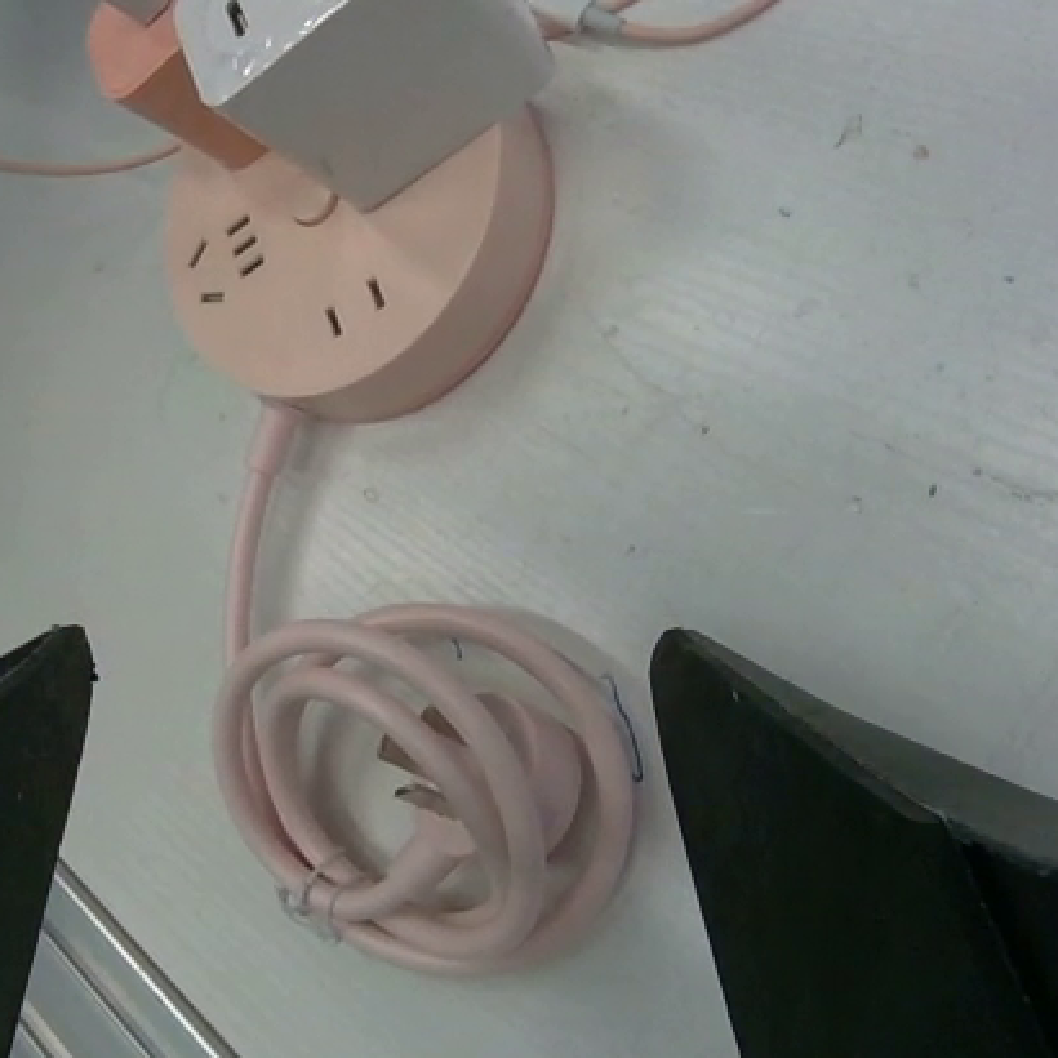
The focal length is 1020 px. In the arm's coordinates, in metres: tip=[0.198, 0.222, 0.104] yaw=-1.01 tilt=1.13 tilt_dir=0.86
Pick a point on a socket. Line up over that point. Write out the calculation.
Socket: at (385, 310)
Where the gripper would land: (590, 670)
Error right in the image: about -0.034 m
Error up in the image: about 0.080 m
Image right, in the arm's axes = (cos(yaw), sin(yaw)) = (cos(-1.01), sin(-1.01)) = (0.532, -0.847)
Image up, in the arm's axes = (-sin(yaw), cos(yaw)) = (0.847, 0.532)
Move = error right * image right + error up * image up = -0.034 * (0.532, -0.847) + 0.080 * (0.847, 0.532) = (0.050, 0.071) m
Target = tip + move = (0.198, 0.222) + (0.050, 0.071) = (0.248, 0.293) m
Distance to move = sqrt(0.050^2 + 0.071^2) = 0.087 m
Lined up to begin with (within 0.02 m)? 0.087 >= 0.02, so no
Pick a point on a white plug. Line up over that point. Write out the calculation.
White plug: at (359, 14)
Where the gripper would land: (590, 670)
Error right in the image: about -0.006 m
Error up in the image: about 0.111 m
Image right, in the arm's axes = (cos(yaw), sin(yaw)) = (cos(-1.01), sin(-1.01)) = (0.532, -0.847)
Image up, in the arm's axes = (-sin(yaw), cos(yaw)) = (0.847, 0.532)
Move = error right * image right + error up * image up = -0.006 * (0.532, -0.847) + 0.111 * (0.847, 0.532) = (0.091, 0.064) m
Target = tip + move = (0.198, 0.222) + (0.091, 0.064) = (0.289, 0.286) m
Distance to move = sqrt(0.091^2 + 0.064^2) = 0.111 m
Lined up to begin with (within 0.02 m)? 0.111 >= 0.02, so no
